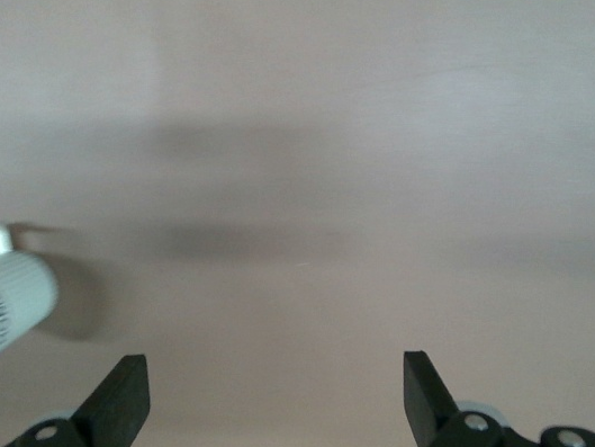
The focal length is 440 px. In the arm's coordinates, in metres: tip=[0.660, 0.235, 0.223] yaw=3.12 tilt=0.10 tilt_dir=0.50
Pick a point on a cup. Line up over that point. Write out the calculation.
Cup: at (0, 294)
Going straight down, the gripper lands at: (314, 226)
Error right in the image ~ -0.250 m
Error up in the image ~ -0.043 m
Image right, in the arm's axes = (cos(yaw), sin(yaw)) = (cos(3.12), sin(3.12)) = (-1.000, 0.022)
Image up, in the arm's axes = (-sin(yaw), cos(yaw)) = (-0.022, -1.000)
Move = error right * image right + error up * image up = -0.250 * (-1.000, 0.022) + (-0.043) * (-0.022, -1.000) = (0.251, 0.037) m
New position = tip + move = (0.660, 0.235) + (0.251, 0.037) = (0.911, 0.272) m
Distance to move = sqrt(0.251**2 + 0.037**2) = 0.254 m
Lined up before moving (within 0.02 m)? 0.254 >= 0.02, so no
